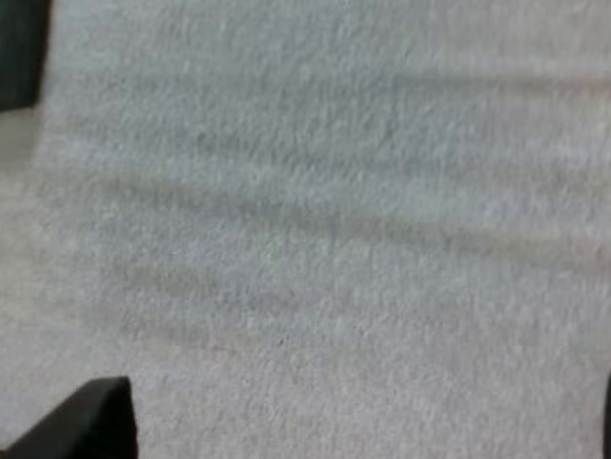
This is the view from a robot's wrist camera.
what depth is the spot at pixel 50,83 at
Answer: 20.9 inches.
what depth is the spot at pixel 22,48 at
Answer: 21.3 inches.
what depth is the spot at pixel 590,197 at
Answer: 13.7 inches.
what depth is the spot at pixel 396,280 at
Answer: 15.1 inches.
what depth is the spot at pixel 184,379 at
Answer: 16.9 inches.
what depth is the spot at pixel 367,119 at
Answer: 16.1 inches.
